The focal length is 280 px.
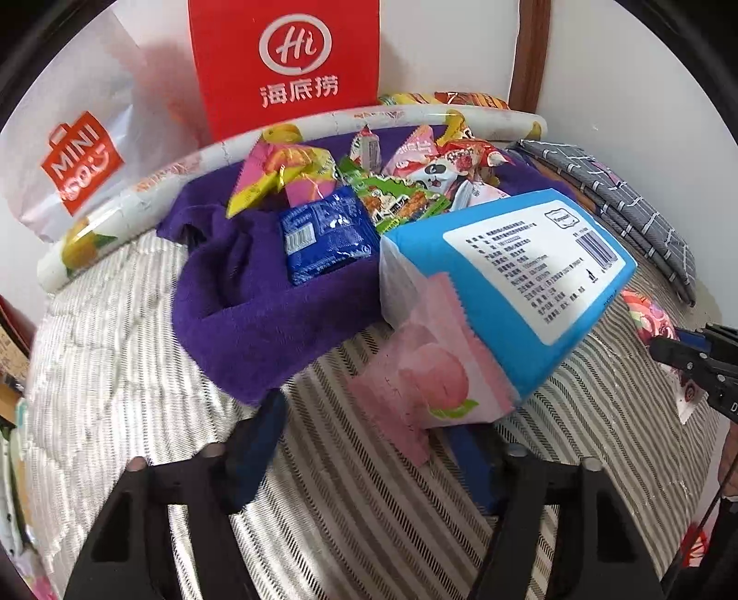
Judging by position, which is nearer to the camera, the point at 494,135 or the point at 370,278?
the point at 370,278

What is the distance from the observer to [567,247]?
115mm

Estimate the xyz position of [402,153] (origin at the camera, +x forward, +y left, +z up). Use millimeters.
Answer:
(193, -31, 132)

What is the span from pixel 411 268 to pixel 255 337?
7.3 cm

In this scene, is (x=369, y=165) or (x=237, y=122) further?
(x=237, y=122)

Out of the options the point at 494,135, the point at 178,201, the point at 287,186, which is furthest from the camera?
the point at 494,135

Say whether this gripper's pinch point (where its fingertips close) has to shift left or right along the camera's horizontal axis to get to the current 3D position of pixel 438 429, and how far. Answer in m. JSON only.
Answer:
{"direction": "right", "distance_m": 0.035}

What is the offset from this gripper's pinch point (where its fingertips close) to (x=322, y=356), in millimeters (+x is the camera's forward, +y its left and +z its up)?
(18, 22, 16)

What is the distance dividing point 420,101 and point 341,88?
172mm

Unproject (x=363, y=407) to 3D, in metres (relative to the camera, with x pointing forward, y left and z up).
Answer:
(0.132, 0.000, -0.042)

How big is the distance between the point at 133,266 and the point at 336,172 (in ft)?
0.691

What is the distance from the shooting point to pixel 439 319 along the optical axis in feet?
0.291

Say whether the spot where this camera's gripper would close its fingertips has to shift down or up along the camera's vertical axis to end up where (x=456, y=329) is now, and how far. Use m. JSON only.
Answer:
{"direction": "up", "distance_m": 0.032}

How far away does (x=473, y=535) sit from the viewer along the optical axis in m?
0.092

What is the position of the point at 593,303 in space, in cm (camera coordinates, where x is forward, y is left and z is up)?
(9.5, -10.2, 0.8)

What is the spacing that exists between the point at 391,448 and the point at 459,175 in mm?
177

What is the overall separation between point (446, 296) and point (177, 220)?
19.7cm

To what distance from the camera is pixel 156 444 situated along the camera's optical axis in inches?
4.51

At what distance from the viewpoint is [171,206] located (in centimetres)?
22.1

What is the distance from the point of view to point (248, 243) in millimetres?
193

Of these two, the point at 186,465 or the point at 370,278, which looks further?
the point at 370,278

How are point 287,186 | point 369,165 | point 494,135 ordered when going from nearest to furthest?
point 287,186, point 369,165, point 494,135

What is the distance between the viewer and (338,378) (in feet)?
0.464

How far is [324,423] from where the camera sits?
128 millimetres

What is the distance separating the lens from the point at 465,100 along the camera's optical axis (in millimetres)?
397

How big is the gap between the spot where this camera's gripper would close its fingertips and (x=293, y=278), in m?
0.082

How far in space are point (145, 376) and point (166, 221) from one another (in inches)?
6.64
